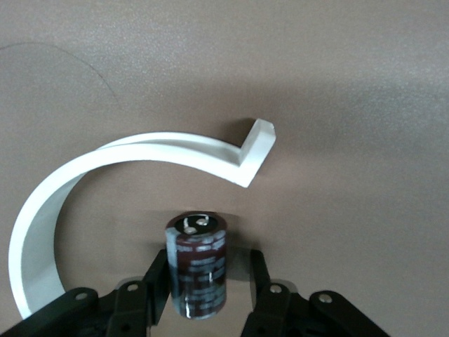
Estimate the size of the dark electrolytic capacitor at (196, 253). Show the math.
True size: about 5.2 cm
Edges: (196, 212), (196, 319)
Size in pixels = 319 - 212 = 107 px
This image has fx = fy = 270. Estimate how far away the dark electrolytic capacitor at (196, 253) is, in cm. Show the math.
Depth = focal length * true size / size in pixels = 270 * 5.2 / 107 = 13.1 cm
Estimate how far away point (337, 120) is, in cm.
12.9
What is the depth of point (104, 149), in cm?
11.4
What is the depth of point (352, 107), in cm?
12.7
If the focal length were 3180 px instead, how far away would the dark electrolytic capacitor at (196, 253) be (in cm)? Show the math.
Depth = focal length * true size / size in pixels = 3180 * 5.2 / 107 = 154.5 cm
